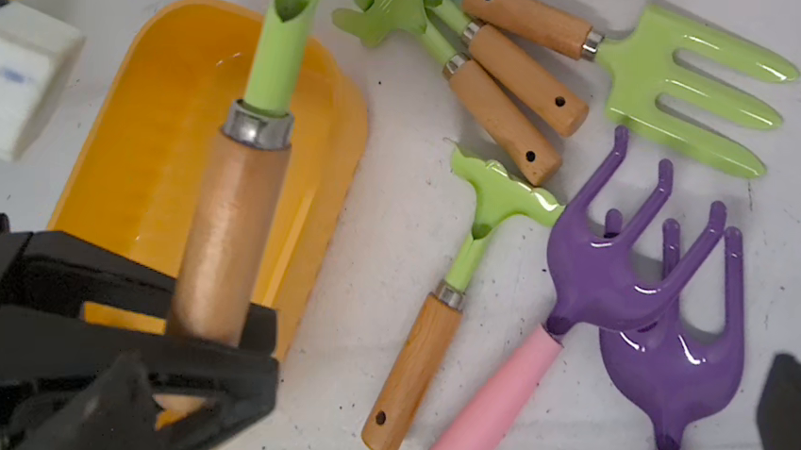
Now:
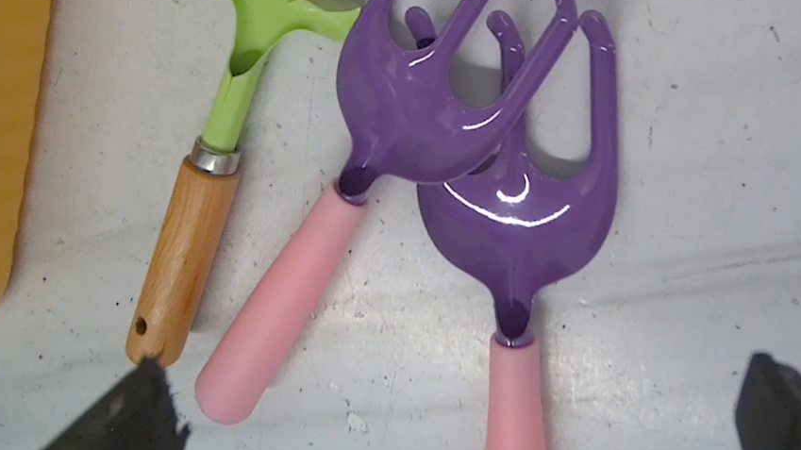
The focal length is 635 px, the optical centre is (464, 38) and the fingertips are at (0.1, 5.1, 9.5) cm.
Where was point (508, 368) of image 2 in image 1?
out of view
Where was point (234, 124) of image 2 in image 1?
[468, 273]
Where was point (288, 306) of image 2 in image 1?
[497, 415]
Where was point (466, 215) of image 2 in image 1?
[636, 359]
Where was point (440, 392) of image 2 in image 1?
out of view
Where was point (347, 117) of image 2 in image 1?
[554, 278]
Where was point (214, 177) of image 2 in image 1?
[451, 309]
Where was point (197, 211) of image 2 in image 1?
[436, 334]
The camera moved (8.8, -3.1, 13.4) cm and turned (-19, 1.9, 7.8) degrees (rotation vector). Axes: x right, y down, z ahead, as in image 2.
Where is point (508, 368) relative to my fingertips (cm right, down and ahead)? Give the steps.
Match in image 1: out of view, so can't triangulate
Depth ≈ 21.8 cm
Right of the camera ≈ 1.6 cm
Down from the camera ≈ 10.6 cm
From the fingertips = (right, down, depth) - fingertips = (1.6, 10.6, 21.8) - (0.1, 5.1, 9.5) = (1.5, 5.5, 12.3) cm
Is that point where the fingertips would close? no
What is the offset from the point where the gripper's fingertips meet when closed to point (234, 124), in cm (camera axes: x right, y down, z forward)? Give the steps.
Match in image 1: (468, 273)
Lens distortion: small
Without the rotation = (468, 273) rotated by (19, -1.9, -7.8) degrees = (463, 52)
Shift in x = 463 - 234 = 229 px
Pixels from centre = 463 - 464 = -1 px
Depth = (focal length * move right - pixels from centre * move ahead) / shift = (635 * 8.8 - (-1) * 13.4) / 229 = (5588 - (-13.4)) / 229 = 5601.4 / 229 = 24.5 cm
Right of the camera ≈ -8.9 cm
Down from the camera ≈ 3.1 cm
From the fingertips = (right, down, depth) - fingertips = (-8.9, 3.1, 24.5) - (0.1, 5.1, 9.5) = (-9.0, -2.0, 15.0) cm
Is that point where the fingertips would close? no
